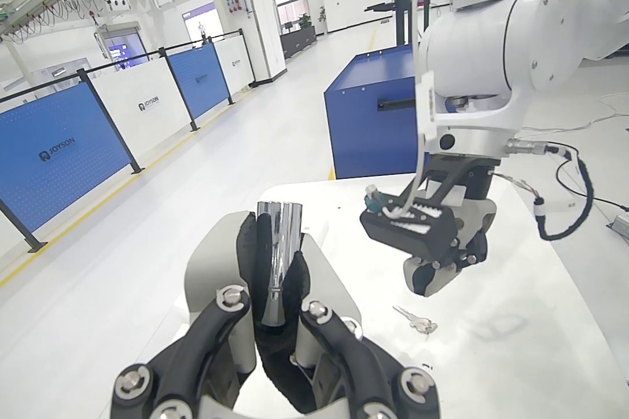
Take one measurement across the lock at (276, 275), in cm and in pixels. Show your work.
Actual size ~ 5.0 cm
Endpoints: (275, 326), (279, 201)
Size in the image = sqrt((279 - 275)**2 + (326 - 201)**2) = 125 px
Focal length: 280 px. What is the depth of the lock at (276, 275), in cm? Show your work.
Distance = focal length * actual size / size in the image = 280 * 5.0 / 125 = 11.2 cm
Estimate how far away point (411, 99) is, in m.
0.641
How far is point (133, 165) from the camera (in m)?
3.362
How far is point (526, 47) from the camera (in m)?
0.185
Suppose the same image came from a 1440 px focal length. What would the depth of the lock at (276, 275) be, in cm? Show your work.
Distance = focal length * actual size / size in the image = 1440 * 5.0 / 125 = 57.6 cm
